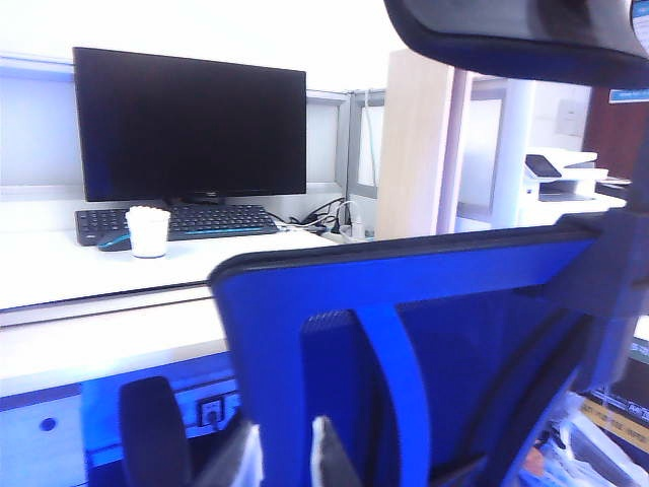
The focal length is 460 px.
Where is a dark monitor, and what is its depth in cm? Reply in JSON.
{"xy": [172, 127], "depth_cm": 109.4}
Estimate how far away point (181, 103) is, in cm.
108.6
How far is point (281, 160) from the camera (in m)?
1.23
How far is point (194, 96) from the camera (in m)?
1.09
